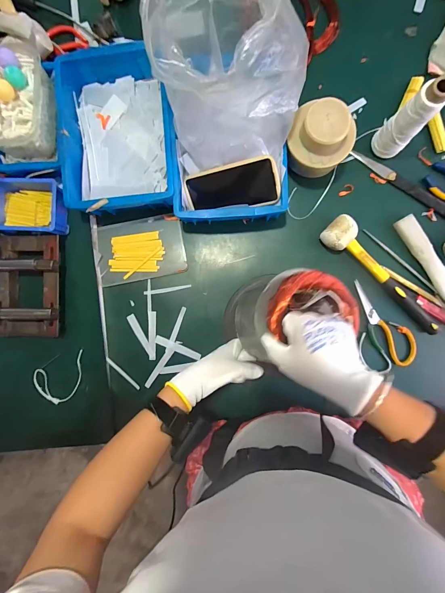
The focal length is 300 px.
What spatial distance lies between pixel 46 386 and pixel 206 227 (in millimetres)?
465

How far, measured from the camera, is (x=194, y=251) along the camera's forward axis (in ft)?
1.97

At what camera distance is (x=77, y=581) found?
252 mm

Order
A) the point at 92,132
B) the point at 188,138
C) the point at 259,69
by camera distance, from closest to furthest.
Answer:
the point at 259,69 < the point at 188,138 < the point at 92,132

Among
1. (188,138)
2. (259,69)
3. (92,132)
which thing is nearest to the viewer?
(259,69)

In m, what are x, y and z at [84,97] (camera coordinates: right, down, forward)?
(-0.268, -0.385, 0.575)

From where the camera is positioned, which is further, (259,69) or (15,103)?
(15,103)

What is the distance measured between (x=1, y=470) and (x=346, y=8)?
2195mm

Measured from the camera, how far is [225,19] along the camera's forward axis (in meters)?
0.43

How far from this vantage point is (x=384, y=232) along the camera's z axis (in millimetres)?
590

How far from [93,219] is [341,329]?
517 mm

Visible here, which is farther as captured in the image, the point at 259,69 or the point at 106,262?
the point at 106,262

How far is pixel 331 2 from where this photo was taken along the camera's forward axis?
1.848 feet

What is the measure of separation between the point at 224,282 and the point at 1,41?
622mm

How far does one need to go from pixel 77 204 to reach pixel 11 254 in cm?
18.4

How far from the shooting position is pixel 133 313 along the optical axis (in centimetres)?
61.0

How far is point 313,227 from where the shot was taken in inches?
23.10

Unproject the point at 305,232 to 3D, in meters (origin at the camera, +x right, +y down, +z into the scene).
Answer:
(0.164, -0.125, 0.585)

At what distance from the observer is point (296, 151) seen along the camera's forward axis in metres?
0.50

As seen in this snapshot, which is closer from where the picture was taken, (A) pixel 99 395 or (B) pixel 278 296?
(B) pixel 278 296

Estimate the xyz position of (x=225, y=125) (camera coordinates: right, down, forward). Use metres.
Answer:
(0.006, -0.288, 0.498)

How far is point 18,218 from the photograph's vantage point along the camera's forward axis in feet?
2.05

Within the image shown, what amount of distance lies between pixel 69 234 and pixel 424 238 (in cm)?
69.2
